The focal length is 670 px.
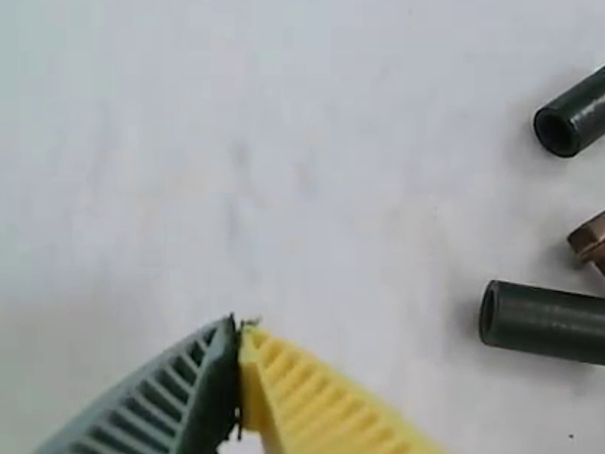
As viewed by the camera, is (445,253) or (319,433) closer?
(319,433)

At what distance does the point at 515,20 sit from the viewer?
8.90 inches

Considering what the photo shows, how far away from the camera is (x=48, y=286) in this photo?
0.189 metres

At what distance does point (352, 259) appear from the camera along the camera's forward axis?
0.192m

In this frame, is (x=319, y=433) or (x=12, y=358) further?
(x=12, y=358)

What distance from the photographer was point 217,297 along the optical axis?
0.188 m

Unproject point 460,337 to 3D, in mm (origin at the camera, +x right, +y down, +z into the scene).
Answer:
(42, 30, 185)

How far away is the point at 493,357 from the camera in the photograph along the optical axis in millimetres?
183

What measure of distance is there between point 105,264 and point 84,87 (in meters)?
0.061

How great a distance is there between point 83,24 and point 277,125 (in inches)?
3.02

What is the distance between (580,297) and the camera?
180mm

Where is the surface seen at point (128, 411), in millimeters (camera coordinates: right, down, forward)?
(-25, 27, 99)

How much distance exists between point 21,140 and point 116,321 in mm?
67

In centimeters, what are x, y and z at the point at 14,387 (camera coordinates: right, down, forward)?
(-7.6, 4.2, 17.8)

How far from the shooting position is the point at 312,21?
0.226 m

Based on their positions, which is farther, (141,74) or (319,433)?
(141,74)

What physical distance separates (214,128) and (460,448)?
11.5 cm

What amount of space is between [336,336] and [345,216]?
0.035 m

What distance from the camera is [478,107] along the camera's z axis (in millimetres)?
213

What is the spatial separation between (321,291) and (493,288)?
4.6 centimetres

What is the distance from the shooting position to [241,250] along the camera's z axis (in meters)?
0.193
